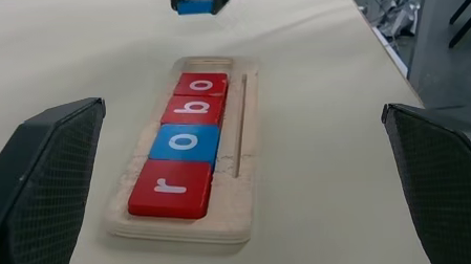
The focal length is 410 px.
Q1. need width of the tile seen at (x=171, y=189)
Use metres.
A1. 0.031 m wide.

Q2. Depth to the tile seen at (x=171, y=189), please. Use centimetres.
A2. That's 17.0 cm.

